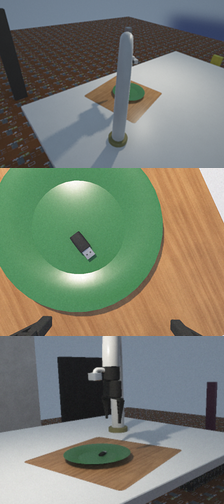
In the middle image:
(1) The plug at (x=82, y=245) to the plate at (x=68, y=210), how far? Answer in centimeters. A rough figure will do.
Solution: roughly 5 cm
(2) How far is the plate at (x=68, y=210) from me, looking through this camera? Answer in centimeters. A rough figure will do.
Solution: roughly 23 cm
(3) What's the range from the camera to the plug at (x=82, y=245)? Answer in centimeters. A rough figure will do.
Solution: roughly 22 cm
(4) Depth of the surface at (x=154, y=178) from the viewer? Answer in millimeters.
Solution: roughly 236 mm
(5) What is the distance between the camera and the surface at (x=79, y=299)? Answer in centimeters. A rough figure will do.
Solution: roughly 23 cm
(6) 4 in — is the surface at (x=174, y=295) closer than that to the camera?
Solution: no
